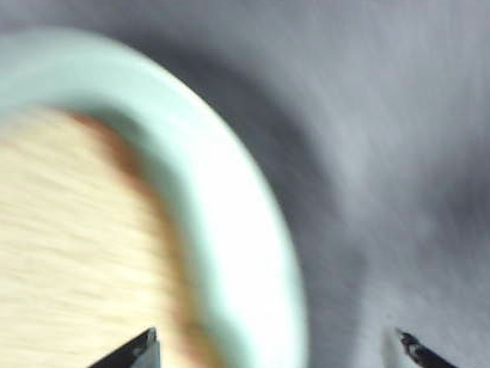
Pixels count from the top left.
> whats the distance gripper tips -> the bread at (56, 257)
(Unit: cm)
about 12.4cm
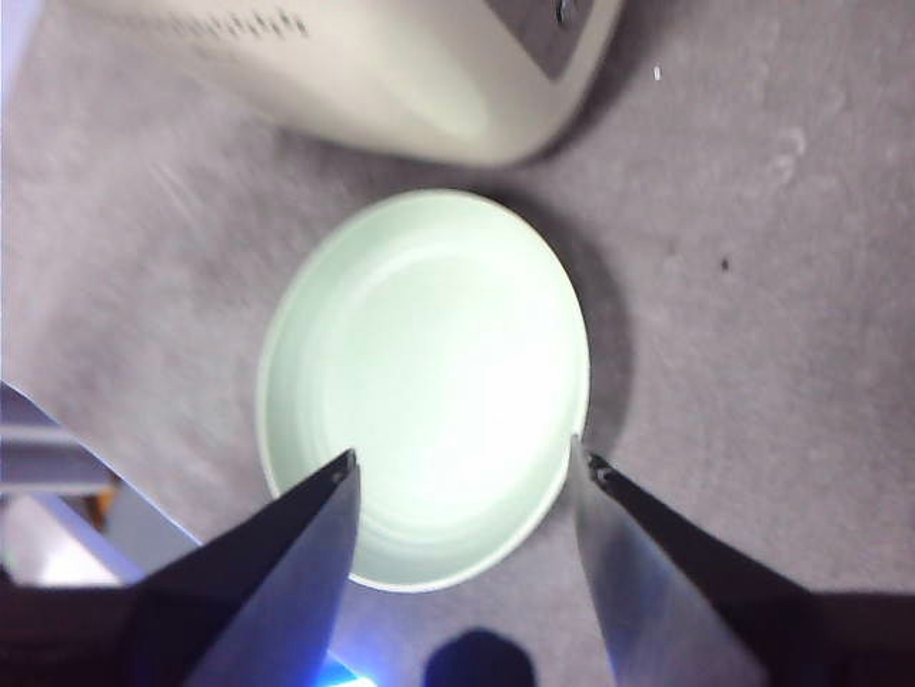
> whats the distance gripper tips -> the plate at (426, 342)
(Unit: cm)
about 21.8cm
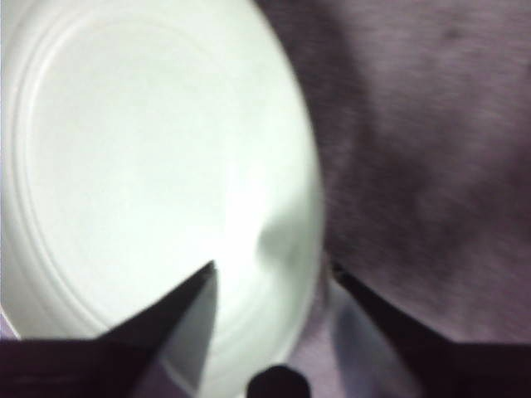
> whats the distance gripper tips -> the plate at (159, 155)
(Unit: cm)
about 7.1cm
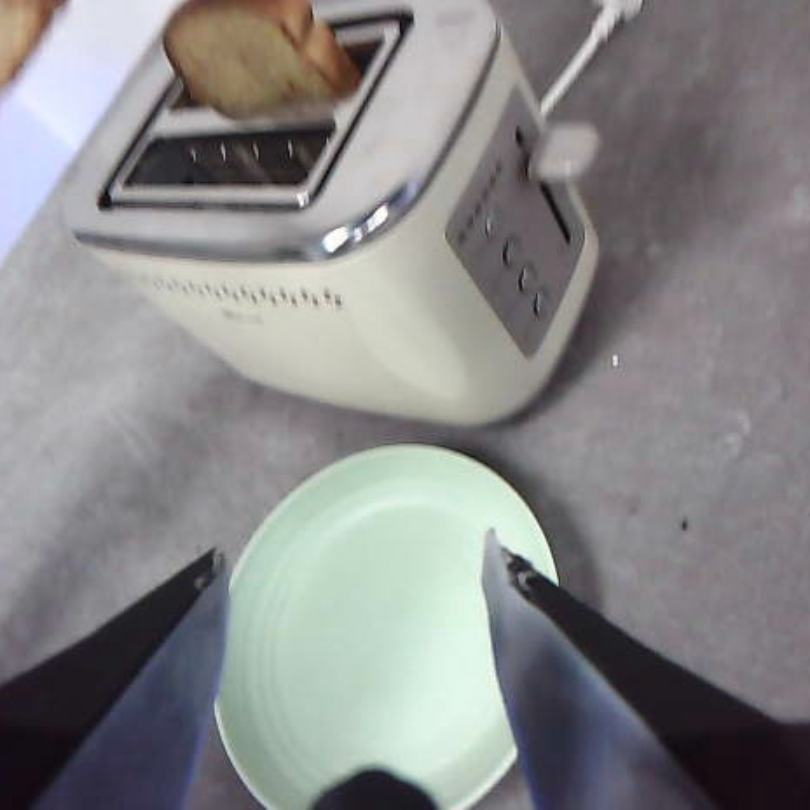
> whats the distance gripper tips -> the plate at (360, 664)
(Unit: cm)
about 30.6cm
